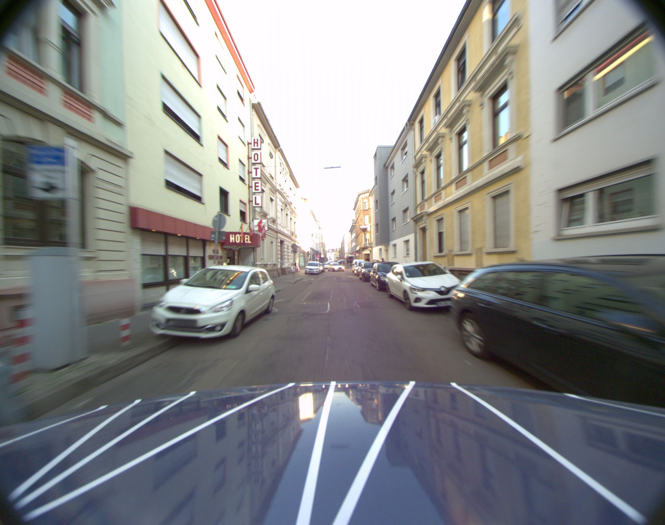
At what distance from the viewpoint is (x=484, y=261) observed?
9.44 meters

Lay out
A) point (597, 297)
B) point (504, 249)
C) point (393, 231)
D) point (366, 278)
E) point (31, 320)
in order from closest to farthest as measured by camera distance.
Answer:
point (597, 297), point (31, 320), point (504, 249), point (366, 278), point (393, 231)

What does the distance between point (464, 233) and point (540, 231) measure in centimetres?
444

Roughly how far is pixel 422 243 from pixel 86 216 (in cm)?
1644

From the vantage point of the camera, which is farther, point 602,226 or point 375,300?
point 375,300

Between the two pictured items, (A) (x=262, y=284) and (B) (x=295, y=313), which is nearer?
(A) (x=262, y=284)

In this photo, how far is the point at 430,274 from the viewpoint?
29.0 feet

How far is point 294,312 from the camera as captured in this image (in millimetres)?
7983

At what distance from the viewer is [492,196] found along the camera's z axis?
8.89m

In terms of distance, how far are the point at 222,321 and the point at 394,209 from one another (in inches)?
843

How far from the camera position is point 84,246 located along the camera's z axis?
18.6 ft

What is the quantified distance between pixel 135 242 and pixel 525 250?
470 inches

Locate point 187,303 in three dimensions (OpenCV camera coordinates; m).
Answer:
(-2.89, 0.77, 4.62)

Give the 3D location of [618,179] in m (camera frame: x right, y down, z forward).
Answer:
(6.11, -1.83, 5.01)

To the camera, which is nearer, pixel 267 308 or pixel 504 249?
pixel 267 308

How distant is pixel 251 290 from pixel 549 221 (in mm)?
8528

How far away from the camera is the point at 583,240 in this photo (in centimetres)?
578

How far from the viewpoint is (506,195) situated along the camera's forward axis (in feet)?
27.2

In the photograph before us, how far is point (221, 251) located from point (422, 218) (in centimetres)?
1255

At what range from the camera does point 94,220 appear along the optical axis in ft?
18.9

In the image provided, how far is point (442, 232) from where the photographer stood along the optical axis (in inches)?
532

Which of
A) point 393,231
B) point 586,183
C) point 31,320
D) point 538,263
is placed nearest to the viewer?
point 31,320

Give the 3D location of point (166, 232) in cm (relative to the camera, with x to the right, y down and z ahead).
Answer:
(-564, -109, 788)
